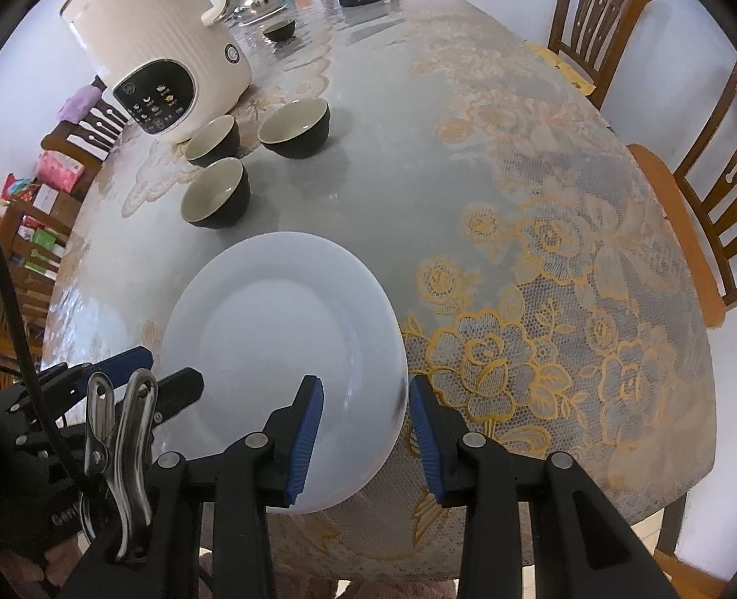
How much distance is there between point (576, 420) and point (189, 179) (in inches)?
14.94

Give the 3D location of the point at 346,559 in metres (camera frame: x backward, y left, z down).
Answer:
(-0.118, 0.012, 0.144)

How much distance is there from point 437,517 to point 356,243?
6.41 inches

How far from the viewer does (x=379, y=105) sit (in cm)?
22.6

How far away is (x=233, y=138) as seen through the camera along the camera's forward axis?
22.3 centimetres

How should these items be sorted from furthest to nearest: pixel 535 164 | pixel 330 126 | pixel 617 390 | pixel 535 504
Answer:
pixel 330 126, pixel 535 164, pixel 617 390, pixel 535 504

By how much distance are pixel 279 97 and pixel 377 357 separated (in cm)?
31.2

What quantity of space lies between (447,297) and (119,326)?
0.291 metres

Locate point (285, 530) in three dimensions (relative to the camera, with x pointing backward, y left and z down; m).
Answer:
(-0.131, 0.049, 0.134)

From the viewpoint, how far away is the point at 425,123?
0.677 feet

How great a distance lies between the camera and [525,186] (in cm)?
17.0

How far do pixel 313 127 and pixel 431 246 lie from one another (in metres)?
0.119

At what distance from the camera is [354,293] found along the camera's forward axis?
0.134 metres

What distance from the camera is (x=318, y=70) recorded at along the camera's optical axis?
279mm

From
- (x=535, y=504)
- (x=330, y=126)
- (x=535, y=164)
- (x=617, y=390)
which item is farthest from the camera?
(x=330, y=126)

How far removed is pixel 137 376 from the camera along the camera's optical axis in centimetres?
7.1

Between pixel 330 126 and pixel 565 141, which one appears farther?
pixel 330 126

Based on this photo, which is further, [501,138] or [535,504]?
[501,138]

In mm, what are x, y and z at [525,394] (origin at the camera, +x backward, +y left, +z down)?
(-131, -80, 48)

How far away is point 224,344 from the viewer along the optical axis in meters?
0.150

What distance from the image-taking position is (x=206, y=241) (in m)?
0.215

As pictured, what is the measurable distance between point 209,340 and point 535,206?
214 millimetres

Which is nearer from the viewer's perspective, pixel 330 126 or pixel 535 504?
pixel 535 504
